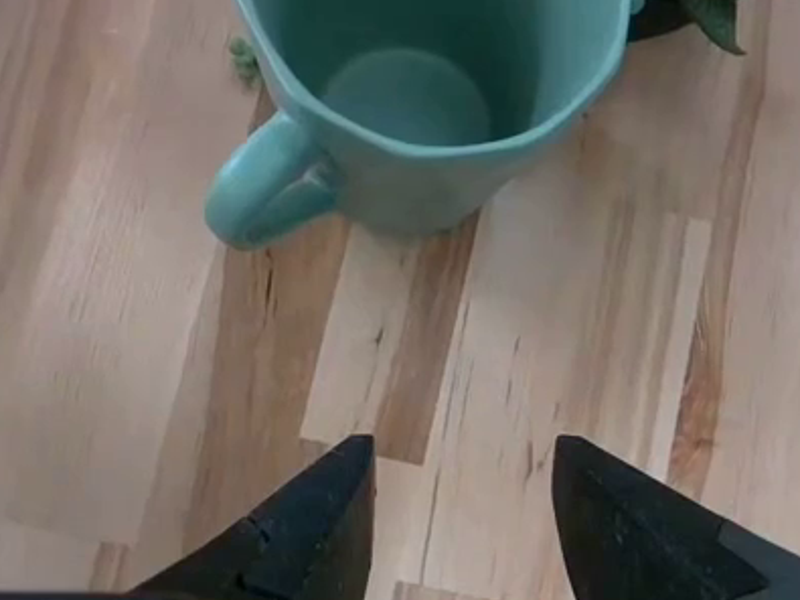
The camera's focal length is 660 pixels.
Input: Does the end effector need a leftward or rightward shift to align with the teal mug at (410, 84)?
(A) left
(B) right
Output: (A) left
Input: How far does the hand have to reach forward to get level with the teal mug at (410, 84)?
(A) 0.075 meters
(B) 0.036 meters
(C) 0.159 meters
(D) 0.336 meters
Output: (C) 0.159 meters
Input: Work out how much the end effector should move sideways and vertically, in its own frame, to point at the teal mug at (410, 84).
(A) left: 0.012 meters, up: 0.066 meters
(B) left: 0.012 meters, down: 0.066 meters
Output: (A) left: 0.012 meters, up: 0.066 meters
